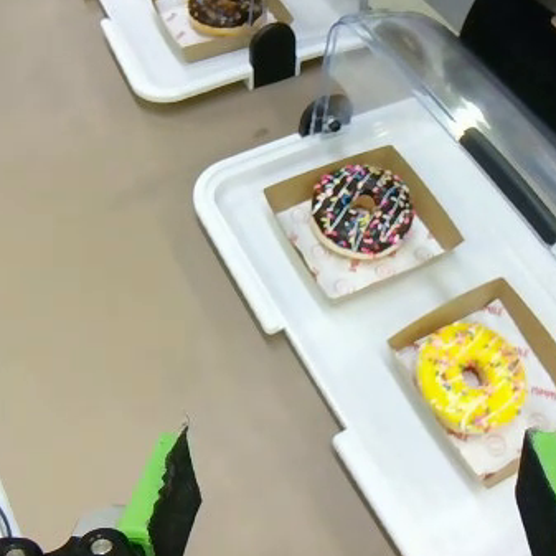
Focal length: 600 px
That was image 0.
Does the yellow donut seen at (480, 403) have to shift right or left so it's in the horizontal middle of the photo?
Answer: left
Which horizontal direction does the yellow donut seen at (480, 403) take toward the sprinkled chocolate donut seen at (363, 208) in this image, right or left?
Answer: left
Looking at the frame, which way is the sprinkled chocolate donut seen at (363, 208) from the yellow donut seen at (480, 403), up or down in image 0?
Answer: up
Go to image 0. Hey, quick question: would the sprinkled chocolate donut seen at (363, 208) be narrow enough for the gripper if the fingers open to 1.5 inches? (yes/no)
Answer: no
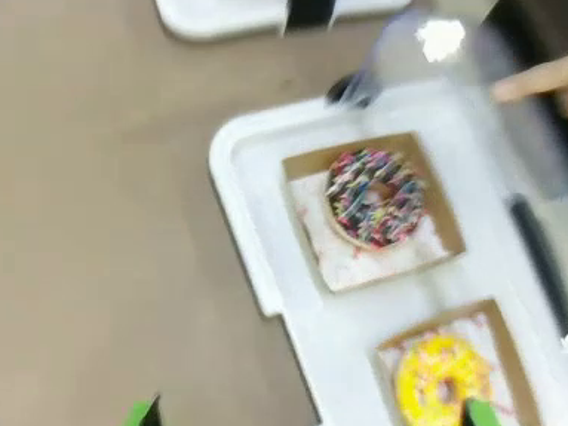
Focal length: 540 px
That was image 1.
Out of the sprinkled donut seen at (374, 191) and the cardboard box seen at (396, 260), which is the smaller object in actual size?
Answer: sprinkled donut
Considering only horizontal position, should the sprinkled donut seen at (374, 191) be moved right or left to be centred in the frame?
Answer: left
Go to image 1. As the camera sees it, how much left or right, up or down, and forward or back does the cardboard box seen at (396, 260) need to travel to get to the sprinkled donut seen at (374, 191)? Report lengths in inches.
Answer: 0.9 left, then 2.4 up, then 0.6 back
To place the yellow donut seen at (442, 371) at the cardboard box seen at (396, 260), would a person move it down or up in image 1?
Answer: up
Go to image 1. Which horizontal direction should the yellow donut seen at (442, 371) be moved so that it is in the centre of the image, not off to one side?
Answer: left
